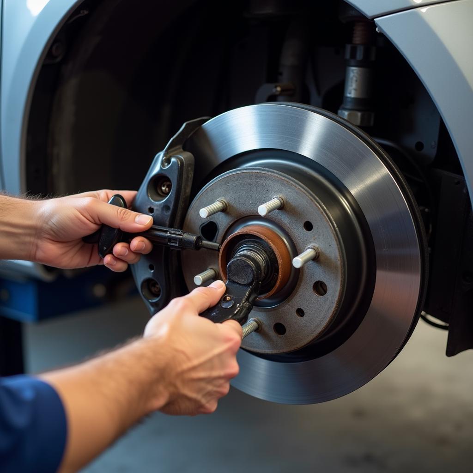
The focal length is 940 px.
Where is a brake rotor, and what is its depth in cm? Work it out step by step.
Location: (329, 217)
Edges: (267, 103), (354, 387)
Apparent size = sqrt((354 - 267)^2 + (387 - 103)^2) = 297 px
Physical size ≈ 29.0 cm
Depth = focal length * physical size / apparent size = 940 * 29.0 / 297 = 91.8 cm
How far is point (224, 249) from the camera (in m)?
0.937
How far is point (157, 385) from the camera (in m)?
0.792
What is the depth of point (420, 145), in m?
1.018
